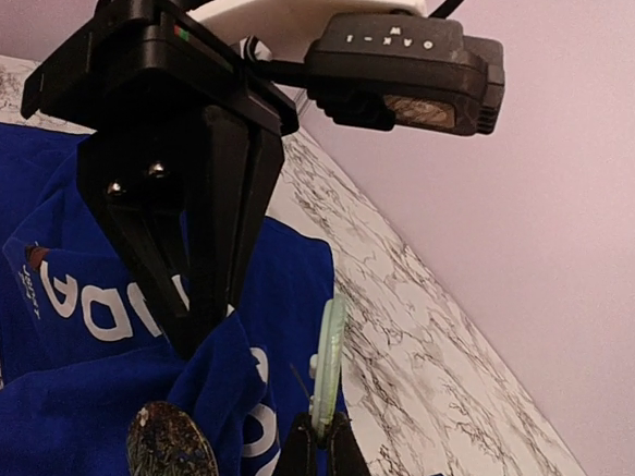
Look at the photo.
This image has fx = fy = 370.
1. Tell me the distance from the viewpoint to point x=606, y=357.
a: 438 mm
b: 115 mm
c: 854 mm
d: 225 mm
a
2. does point x=212, y=269 exceed 74 mm in distance from the camera
a: No
b: Yes
b
3. I want the one farther from the camera, point x=366, y=90 or point x=440, y=186.
a: point x=366, y=90
b: point x=440, y=186
b
4. Which sits in front relative to the camera, point x=12, y=114 or point x=547, y=71?
a: point x=547, y=71
b: point x=12, y=114
b
5. Could you estimate how far point x=579, y=381 is from the camera?
a: 462 mm
b: 100 mm
c: 215 mm
a
